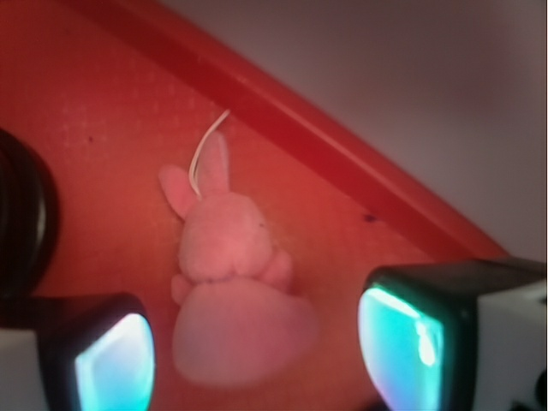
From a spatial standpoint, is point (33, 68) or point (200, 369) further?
point (33, 68)

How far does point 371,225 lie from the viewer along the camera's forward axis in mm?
130

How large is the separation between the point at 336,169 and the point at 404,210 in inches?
1.38

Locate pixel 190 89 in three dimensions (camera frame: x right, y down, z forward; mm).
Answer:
(-32, -55, 127)

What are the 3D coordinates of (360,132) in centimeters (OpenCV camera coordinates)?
(4.3, -3.3, 12.0)

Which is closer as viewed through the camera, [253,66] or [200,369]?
[200,369]

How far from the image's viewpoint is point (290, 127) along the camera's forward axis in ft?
0.399

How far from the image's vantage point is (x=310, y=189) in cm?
12.9

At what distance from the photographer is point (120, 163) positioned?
11.6cm

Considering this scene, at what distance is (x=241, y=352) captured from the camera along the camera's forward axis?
7.9 cm

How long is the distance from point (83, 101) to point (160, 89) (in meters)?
0.034

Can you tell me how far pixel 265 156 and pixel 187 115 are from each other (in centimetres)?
3.9

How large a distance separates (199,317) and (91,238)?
2.35 inches

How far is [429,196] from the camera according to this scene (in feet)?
0.401

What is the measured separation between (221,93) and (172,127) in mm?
26

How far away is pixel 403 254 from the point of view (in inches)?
5.13

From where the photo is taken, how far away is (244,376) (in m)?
0.079

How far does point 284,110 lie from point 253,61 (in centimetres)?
2.5

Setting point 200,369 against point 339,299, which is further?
point 339,299

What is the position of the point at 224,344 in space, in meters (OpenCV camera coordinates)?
(-0.010, 0.038, 0.079)

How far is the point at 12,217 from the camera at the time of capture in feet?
0.292
